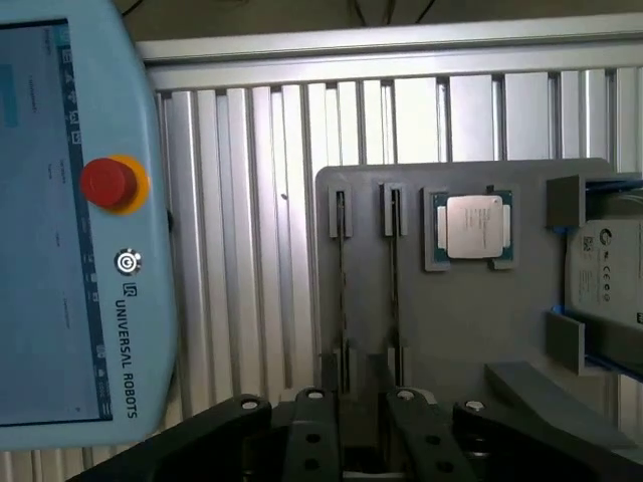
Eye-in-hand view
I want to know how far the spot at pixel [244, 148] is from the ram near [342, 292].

~12.7 centimeters

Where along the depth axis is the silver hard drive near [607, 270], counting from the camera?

~23.2 centimeters

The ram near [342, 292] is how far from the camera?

~28.0 centimeters

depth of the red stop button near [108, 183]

~23.1 centimeters

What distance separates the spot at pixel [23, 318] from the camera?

~26.4 centimeters

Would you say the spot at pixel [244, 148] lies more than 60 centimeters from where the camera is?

No

